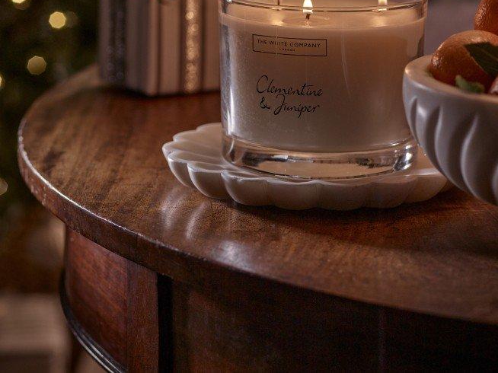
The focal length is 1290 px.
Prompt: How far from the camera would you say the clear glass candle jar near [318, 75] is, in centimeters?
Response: 78.3 centimeters

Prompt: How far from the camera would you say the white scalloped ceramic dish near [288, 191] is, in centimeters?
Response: 77.1 centimeters

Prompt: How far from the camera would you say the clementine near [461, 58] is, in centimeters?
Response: 71.5 centimeters

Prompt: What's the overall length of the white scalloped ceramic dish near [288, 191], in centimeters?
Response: 17.3 centimeters

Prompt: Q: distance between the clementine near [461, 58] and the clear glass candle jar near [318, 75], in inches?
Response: 4.1 inches

